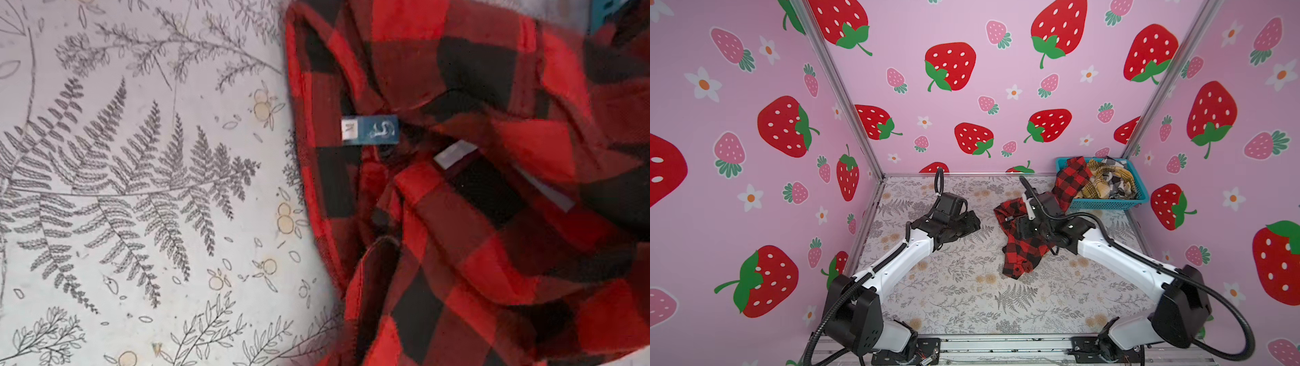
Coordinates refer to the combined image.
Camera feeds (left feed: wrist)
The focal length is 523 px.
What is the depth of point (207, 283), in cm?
26.4
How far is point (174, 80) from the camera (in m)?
0.259
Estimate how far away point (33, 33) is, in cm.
22.7
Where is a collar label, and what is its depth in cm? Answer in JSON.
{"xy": [368, 131], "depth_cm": 30.1}
